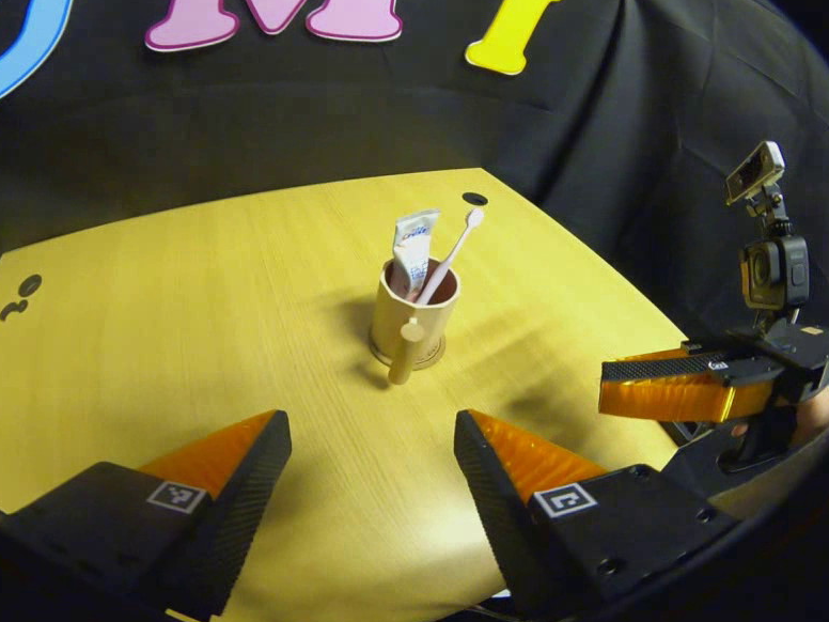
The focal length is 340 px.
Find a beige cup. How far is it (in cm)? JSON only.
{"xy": [394, 309], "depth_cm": 31.2}
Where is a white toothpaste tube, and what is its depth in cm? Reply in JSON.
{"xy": [418, 223], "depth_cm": 30.4}
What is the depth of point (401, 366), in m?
0.30
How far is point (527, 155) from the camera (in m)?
0.74
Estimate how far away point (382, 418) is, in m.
0.31
